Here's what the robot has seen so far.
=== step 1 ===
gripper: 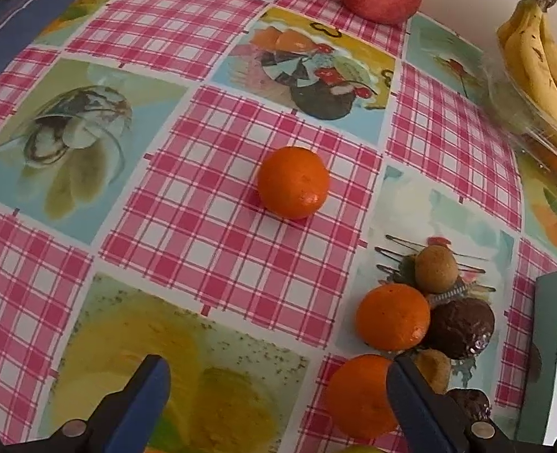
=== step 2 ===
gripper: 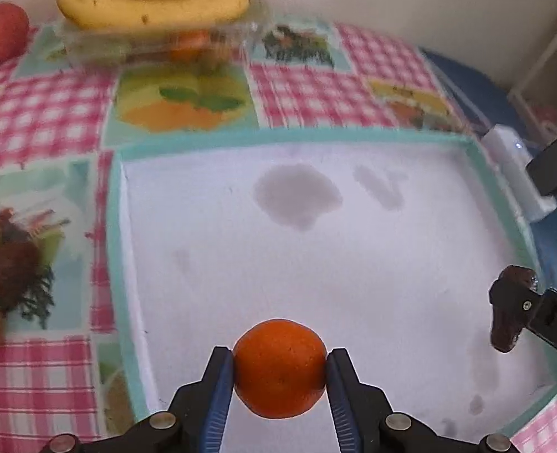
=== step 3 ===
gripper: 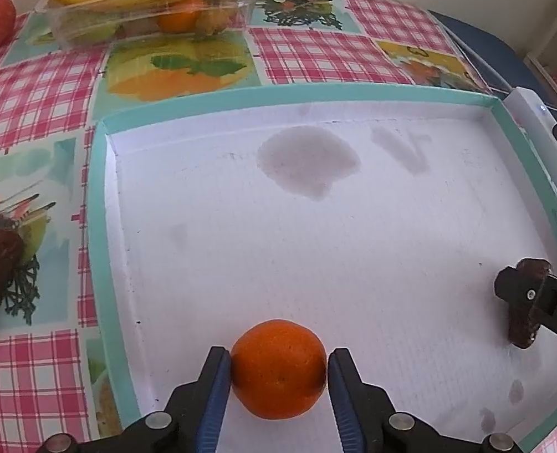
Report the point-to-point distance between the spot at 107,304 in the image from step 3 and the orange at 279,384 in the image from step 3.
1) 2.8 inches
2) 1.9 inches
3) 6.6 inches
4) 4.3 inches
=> 1) 2.8 inches
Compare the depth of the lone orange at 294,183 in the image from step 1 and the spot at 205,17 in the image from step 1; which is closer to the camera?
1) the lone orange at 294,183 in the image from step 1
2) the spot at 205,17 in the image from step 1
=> 1) the lone orange at 294,183 in the image from step 1
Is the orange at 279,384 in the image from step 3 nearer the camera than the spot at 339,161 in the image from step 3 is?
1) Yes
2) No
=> 1) Yes
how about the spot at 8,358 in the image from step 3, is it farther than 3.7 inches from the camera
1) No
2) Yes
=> 2) Yes
